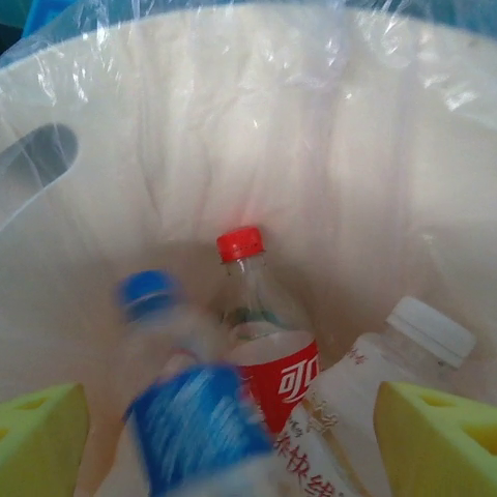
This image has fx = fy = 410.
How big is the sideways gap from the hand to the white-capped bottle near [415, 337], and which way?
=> Right: 9.3 centimetres
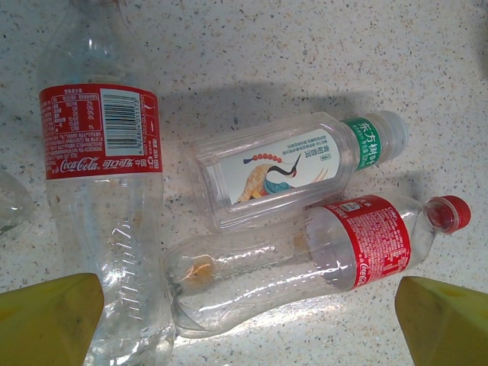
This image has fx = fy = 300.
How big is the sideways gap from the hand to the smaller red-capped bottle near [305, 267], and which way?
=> Right: 3.6 centimetres
